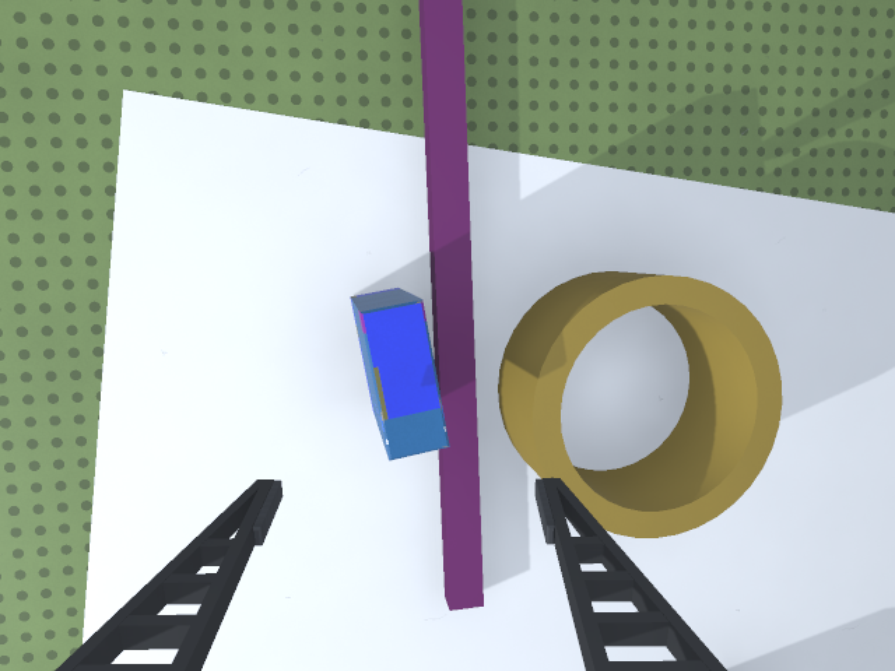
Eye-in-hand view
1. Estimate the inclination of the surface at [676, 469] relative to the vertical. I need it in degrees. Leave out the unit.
0
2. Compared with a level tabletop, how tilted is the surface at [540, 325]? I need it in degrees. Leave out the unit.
90
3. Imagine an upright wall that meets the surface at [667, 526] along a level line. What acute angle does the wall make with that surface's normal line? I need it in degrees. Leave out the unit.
0
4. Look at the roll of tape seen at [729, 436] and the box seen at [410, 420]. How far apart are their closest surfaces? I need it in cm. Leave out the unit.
3.3
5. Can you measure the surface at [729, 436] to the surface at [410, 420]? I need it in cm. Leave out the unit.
13.4
